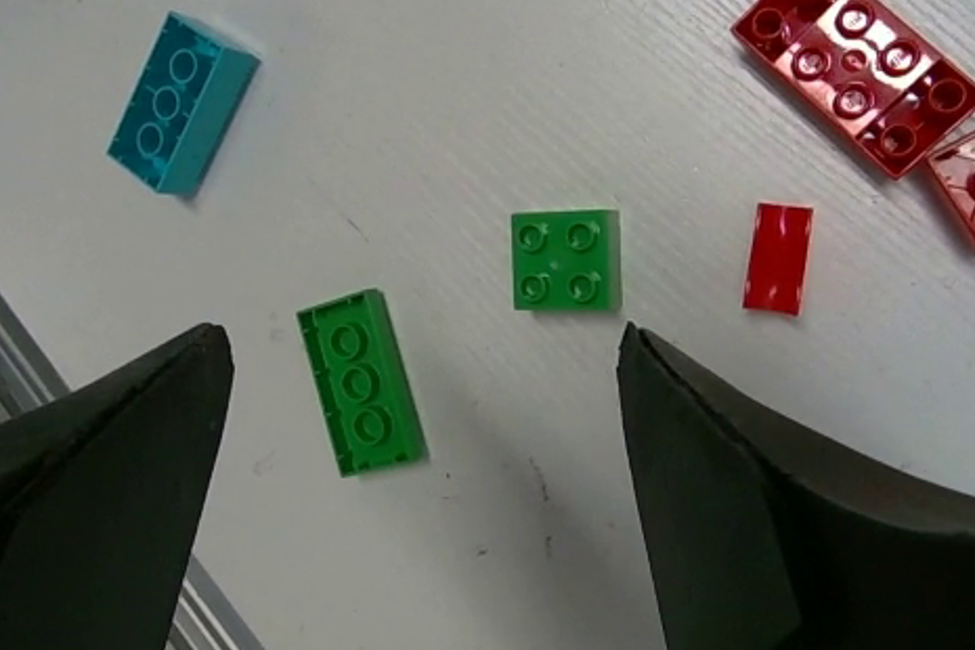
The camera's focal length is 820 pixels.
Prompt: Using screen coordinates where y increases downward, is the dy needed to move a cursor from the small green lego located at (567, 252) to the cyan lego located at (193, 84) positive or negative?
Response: negative

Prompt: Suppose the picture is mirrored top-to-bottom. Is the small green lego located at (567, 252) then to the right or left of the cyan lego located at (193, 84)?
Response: right

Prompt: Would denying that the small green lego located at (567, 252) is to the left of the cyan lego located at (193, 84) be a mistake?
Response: no

